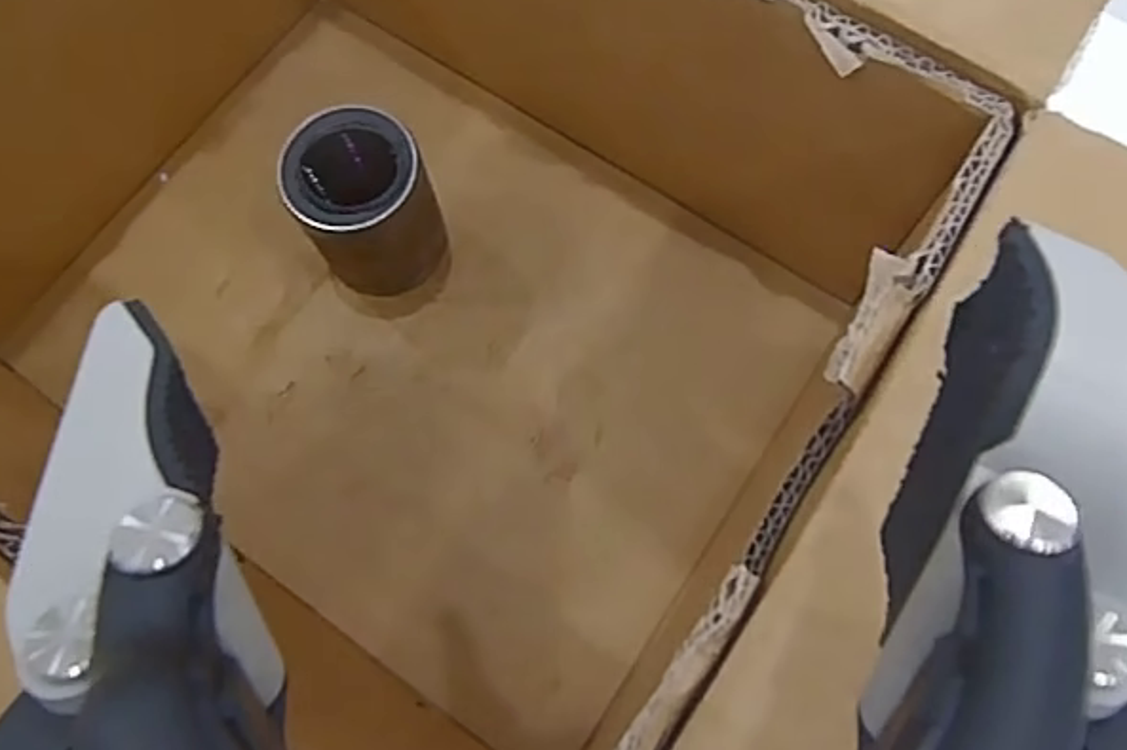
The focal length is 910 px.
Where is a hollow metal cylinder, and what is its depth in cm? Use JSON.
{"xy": [390, 225], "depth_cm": 32.0}
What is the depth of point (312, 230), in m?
0.314
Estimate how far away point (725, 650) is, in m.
0.191
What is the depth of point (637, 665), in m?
0.320
